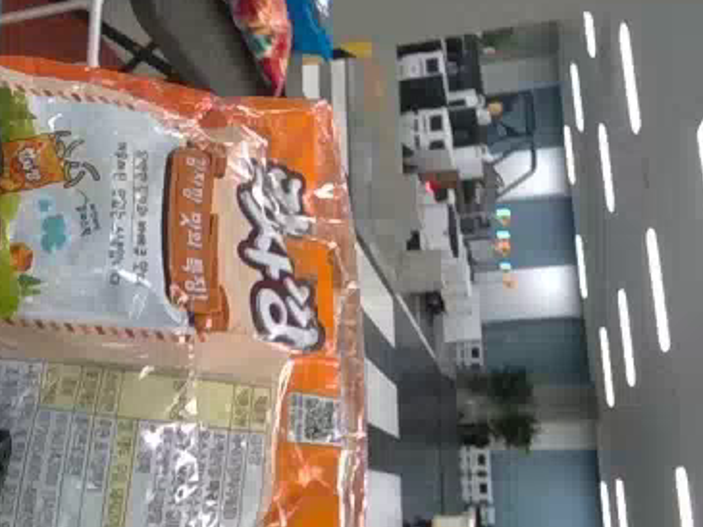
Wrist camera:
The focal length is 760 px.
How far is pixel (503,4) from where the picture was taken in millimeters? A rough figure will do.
It's roughly 2186mm from the lens.
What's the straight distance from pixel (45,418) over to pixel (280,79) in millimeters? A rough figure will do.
I get 1278mm.
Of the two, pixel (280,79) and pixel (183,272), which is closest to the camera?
Pixel (183,272), it seems.
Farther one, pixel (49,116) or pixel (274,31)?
I think pixel (274,31).
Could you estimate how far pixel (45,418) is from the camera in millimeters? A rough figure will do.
Around 149mm.
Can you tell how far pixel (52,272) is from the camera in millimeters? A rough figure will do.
I'd estimate 153mm.
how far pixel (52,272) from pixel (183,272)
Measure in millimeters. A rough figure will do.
Best guess: 28mm.
